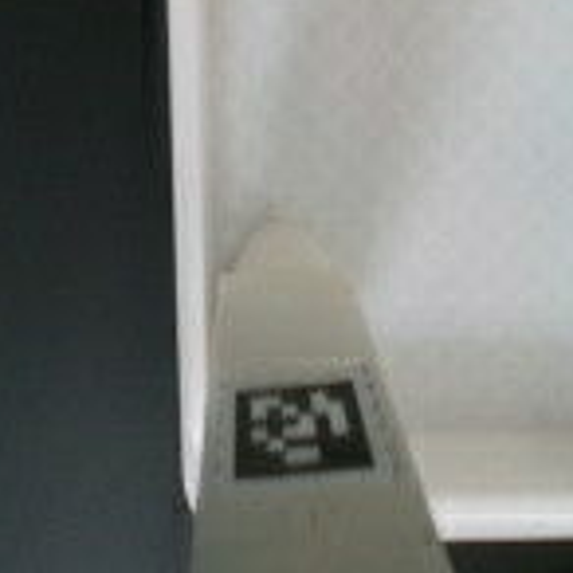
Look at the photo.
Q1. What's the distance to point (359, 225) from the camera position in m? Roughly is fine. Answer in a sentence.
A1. Point (359, 225) lies at roughly 0.18 m from the camera.

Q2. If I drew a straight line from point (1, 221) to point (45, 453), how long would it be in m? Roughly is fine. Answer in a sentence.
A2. Point (45, 453) lies at a distance from point (1, 221) of about 0.04 m.

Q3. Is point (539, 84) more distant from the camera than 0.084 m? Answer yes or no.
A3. Yes.

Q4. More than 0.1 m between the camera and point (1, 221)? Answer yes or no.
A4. Yes.

